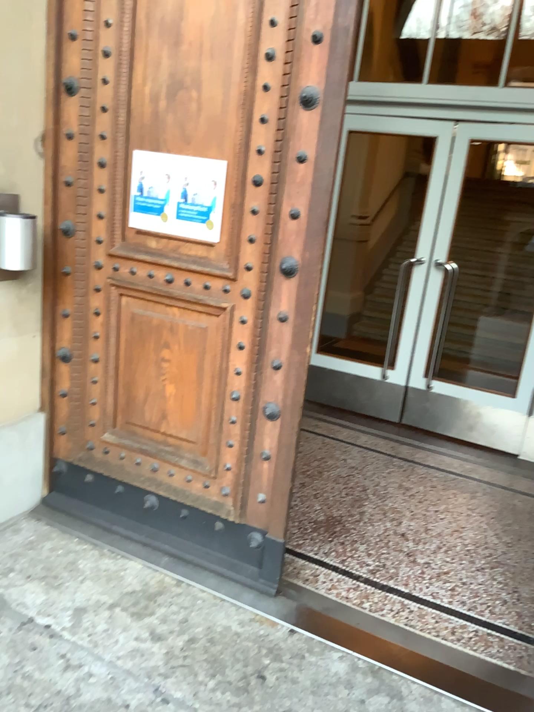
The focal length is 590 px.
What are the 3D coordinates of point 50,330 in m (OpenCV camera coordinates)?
(-0.96, -0.08, 2.63)

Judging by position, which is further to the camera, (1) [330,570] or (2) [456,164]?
(2) [456,164]

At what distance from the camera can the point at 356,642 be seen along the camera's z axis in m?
2.20

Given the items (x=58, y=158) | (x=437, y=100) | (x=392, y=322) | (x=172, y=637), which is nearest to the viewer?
(x=172, y=637)

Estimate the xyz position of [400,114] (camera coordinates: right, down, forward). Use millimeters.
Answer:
(925, -1611, 4078)

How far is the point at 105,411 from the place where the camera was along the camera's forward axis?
8.87ft

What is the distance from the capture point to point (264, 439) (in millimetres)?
2336

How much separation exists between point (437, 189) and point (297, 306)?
7.92ft

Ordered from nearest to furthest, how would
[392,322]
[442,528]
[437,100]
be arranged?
[442,528] < [437,100] < [392,322]

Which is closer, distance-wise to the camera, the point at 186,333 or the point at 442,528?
the point at 186,333

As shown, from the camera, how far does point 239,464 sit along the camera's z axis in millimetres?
2400

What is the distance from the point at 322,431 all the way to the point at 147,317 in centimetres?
208

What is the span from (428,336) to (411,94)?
167 cm

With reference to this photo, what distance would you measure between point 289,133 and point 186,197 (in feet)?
1.65

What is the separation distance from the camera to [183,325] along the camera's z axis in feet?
8.01

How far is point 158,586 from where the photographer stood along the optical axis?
2.40 metres

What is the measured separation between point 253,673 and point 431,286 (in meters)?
2.94

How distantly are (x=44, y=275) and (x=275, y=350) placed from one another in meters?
1.10

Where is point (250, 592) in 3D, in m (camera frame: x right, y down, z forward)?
(-0.06, 0.99, 2.39)

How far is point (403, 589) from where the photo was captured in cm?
257

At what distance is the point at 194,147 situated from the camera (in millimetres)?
2270

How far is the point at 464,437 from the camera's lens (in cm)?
433

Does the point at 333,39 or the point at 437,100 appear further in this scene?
the point at 437,100
